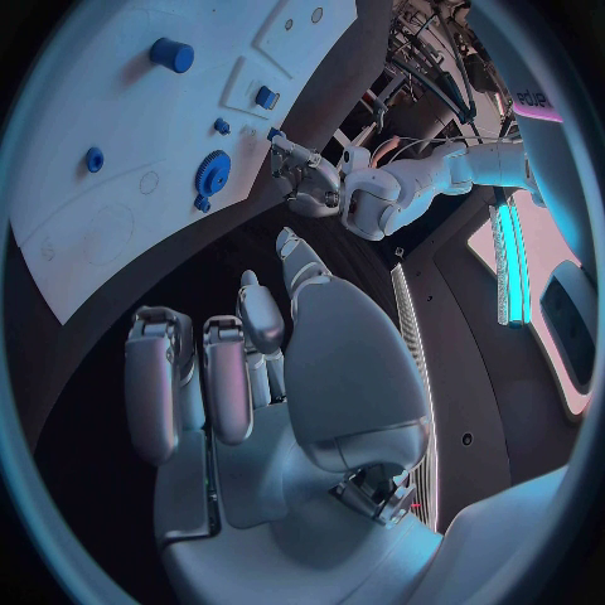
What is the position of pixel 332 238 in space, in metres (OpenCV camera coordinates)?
(0.368, -0.547, 1.763)

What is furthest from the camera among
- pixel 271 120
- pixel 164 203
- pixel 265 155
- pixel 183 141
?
pixel 265 155

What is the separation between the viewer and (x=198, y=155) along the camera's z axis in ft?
0.531

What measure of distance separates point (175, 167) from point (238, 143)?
11.0 cm

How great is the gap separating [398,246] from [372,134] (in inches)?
80.11

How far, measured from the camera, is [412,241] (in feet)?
8.720

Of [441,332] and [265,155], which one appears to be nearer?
[265,155]

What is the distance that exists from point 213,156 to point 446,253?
287.2 cm

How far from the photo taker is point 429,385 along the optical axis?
124.2 cm

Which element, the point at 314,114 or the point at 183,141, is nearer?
the point at 183,141

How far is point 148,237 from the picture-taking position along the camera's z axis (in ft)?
0.552

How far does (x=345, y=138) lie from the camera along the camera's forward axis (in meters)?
1.289

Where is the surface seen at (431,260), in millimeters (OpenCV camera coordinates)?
(2067, -521, 2123)

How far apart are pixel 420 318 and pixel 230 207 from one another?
222.8 centimetres

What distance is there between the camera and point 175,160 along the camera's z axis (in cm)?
13.6

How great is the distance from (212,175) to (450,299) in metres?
2.302

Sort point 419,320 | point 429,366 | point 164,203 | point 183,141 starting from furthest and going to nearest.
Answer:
point 419,320 → point 429,366 → point 164,203 → point 183,141

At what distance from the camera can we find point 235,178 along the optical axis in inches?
10.70

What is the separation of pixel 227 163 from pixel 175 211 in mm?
92

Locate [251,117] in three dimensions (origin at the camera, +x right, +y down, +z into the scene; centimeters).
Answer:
(-6.8, -21.7, 18.8)

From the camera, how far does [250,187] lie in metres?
0.350

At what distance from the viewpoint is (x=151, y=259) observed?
20.8 cm
